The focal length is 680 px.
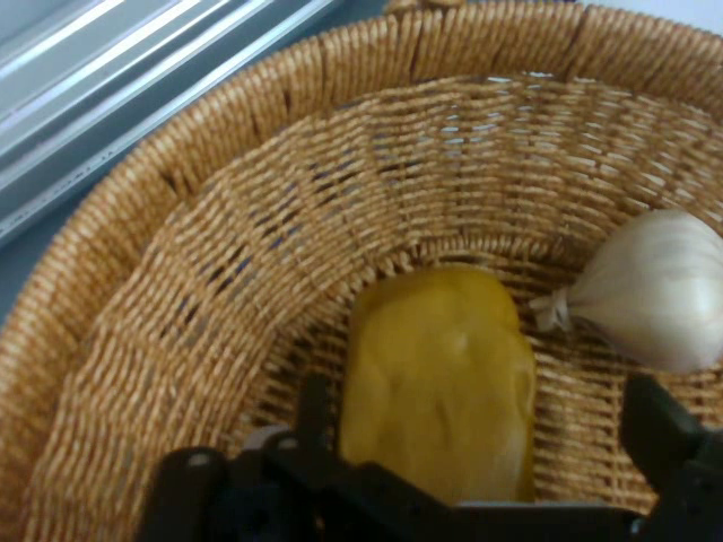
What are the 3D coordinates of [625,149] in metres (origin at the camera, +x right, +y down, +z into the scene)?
(0.086, -0.040, 0.225)

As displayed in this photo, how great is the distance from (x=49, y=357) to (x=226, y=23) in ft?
0.84

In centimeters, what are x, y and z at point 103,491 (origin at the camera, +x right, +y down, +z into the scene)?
(-6.9, 6.0, 18.5)

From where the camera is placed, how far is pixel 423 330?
0.18 meters

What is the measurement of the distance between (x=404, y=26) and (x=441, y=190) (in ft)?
0.20

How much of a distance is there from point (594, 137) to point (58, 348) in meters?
0.17

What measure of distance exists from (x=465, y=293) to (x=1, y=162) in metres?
0.25

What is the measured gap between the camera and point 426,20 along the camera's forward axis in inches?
7.67

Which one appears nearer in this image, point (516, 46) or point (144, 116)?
point (516, 46)

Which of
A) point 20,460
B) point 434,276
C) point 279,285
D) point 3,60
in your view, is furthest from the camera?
point 3,60

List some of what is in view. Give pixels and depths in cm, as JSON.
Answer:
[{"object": "woven wall", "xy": [226, 261], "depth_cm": 21.3}, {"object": "white garlic bulb", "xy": [655, 289], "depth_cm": 19.4}]

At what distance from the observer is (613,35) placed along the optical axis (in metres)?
0.20

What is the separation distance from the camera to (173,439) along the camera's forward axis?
203 millimetres

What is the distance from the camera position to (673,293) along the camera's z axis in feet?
0.63

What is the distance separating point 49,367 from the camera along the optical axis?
0.548ft

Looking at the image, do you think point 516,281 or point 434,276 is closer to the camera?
point 434,276

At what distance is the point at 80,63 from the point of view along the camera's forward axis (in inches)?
13.34

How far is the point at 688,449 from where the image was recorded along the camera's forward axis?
0.451 ft
